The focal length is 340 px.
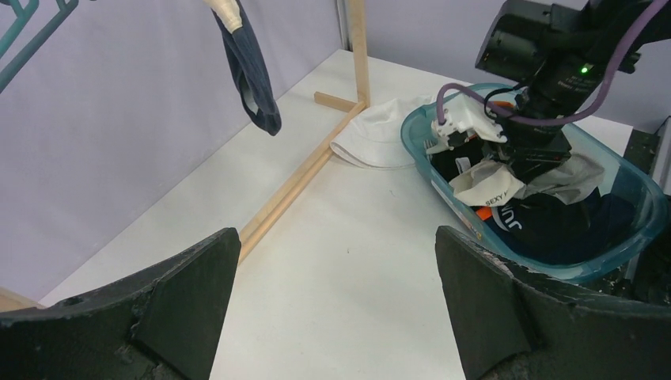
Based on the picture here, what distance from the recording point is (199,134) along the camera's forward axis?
702 mm

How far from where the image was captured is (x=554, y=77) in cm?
33.4

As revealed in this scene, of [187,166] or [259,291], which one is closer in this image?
[259,291]

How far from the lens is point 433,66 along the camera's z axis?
0.872 m

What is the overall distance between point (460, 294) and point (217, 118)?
701mm

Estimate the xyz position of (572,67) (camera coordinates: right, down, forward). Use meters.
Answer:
(0.218, -0.116, 0.319)

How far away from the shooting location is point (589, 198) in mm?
480

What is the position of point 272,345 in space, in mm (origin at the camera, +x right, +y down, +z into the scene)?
(-96, 217, 479)

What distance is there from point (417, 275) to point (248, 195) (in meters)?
0.347

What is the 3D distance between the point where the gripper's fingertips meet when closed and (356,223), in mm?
440

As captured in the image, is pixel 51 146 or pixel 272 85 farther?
pixel 272 85

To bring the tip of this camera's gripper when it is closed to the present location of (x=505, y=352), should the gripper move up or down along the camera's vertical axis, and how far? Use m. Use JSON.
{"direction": "down", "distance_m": 0.022}

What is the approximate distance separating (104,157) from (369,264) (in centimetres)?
47.6

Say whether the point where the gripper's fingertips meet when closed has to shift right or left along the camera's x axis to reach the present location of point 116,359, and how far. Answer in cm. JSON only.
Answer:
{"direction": "left", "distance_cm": 4.3}

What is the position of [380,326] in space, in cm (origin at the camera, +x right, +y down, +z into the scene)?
(5.5, 18.9, 47.7)

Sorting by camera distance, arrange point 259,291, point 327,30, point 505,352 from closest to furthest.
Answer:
point 505,352 < point 259,291 < point 327,30

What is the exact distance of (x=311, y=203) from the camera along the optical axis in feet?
2.053

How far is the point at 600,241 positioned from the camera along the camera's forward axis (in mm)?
458

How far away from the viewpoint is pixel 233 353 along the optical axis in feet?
1.575

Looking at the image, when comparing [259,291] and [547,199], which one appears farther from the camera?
[259,291]

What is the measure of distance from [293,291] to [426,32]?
2.202 feet

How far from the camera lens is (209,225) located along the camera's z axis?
627 mm

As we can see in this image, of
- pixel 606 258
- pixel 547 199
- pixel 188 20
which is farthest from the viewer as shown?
pixel 188 20

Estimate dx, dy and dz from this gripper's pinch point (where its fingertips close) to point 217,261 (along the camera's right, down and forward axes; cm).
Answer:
(-4.2, 0.7, -2.7)

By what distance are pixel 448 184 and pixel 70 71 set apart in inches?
22.61

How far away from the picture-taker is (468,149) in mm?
566

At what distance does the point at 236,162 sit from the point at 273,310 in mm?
338
